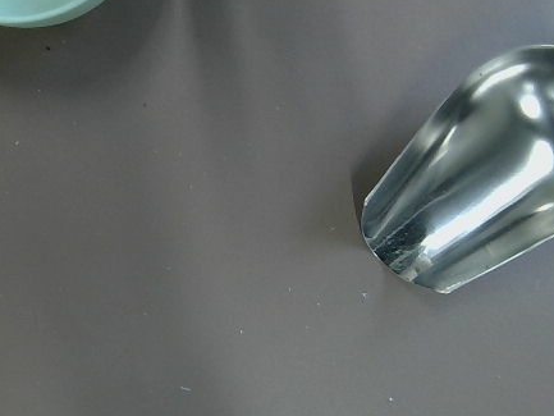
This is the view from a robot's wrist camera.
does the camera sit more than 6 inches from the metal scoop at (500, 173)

yes

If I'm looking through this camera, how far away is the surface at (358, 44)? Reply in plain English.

13.6 inches or so.

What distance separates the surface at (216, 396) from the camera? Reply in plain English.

Close to 13.6 inches.

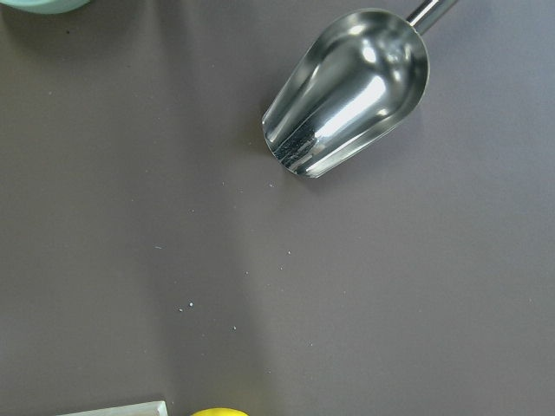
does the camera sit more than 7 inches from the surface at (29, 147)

yes

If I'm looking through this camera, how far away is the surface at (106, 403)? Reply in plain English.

14.7 inches or so.

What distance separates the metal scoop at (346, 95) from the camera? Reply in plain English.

Close to 13.0 inches.

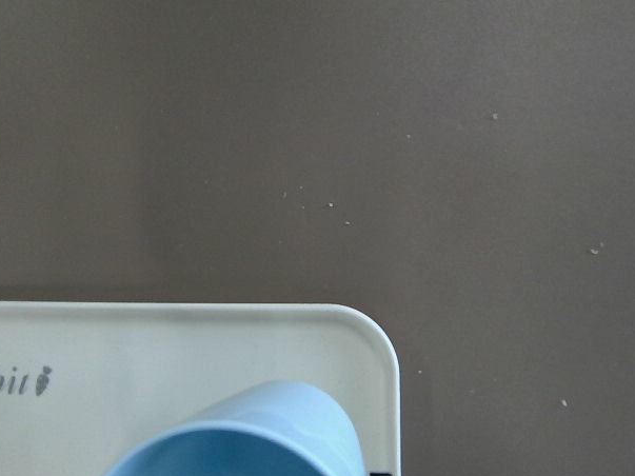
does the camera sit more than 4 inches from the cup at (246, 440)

yes

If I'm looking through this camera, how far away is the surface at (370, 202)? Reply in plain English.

10.1 inches or so.

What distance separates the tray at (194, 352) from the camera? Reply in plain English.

Close to 10.4 inches.

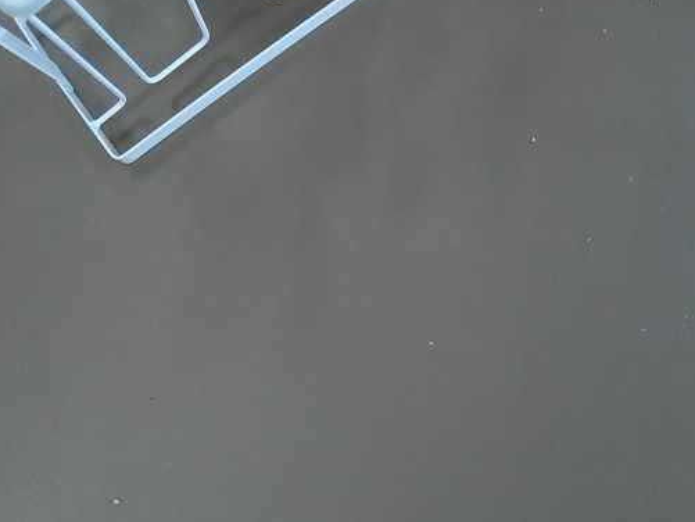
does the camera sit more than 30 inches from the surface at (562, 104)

no

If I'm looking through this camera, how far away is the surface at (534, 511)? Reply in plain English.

14.3 inches or so.

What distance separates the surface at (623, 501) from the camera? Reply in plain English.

Close to 14.2 inches.

